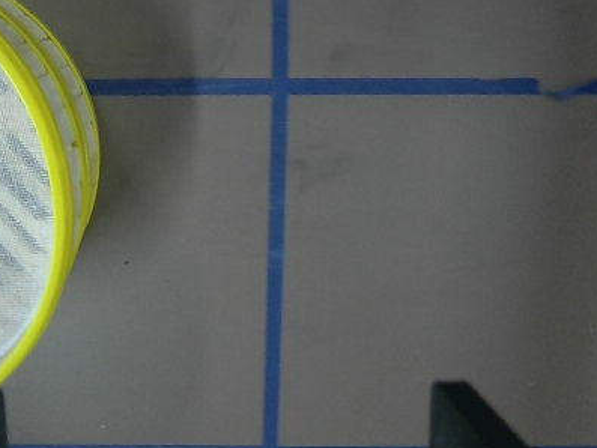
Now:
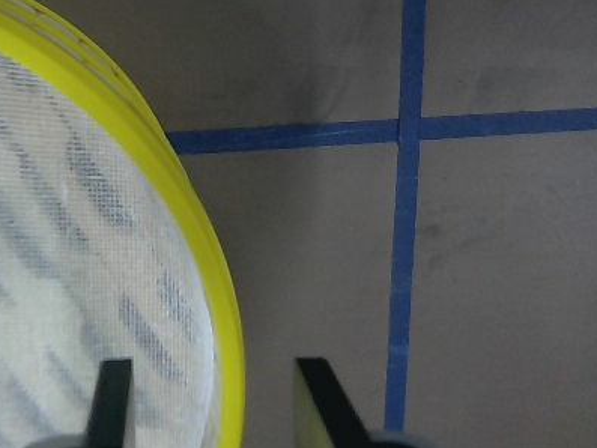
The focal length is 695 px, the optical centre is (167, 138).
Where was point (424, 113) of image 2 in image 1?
[291, 75]
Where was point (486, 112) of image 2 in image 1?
[337, 75]
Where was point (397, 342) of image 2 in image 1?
[273, 245]
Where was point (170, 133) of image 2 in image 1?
[106, 79]
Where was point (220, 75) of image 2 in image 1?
[141, 40]
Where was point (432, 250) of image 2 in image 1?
[298, 177]
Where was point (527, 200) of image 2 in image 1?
[372, 144]
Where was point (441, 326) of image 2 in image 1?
[307, 237]
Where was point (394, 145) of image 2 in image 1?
[268, 97]
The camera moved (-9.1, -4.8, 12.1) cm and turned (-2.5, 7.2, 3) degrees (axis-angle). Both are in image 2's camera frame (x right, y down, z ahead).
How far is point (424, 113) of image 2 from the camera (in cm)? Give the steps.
In image 1: (291, 75)
Lens distortion: small
Without the rotation = (291, 75) rotated by (2.5, -7.2, -3) degrees = (199, 41)
Shift in x = 199 - 424 = -225 px
Pixels from centre = 199 - 167 = 32 px
Depth = (focal length * move right - pixels from centre * move ahead) / shift = (695 * (-9.1) - 32 * 12.1) / (-225) = (-6324.5 - 387.2) / (-225) = -6711.7 / (-225) = 29.8 cm
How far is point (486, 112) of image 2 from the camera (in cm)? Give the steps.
In image 1: (337, 75)
Lens distortion: small
Without the rotation = (337, 75) rotated by (2.5, -7.2, -3) degrees = (243, 40)
Shift in x = 243 - 486 = -243 px
Pixels from centre = 243 - 167 = 76 px
Depth = (focal length * move right - pixels from centre * move ahead) / shift = (695 * (-9.1) - 76 * 12.1) / (-243) = (-6324.5 - 919.6) / (-243) = -7244.1 / (-243) = 29.8 cm
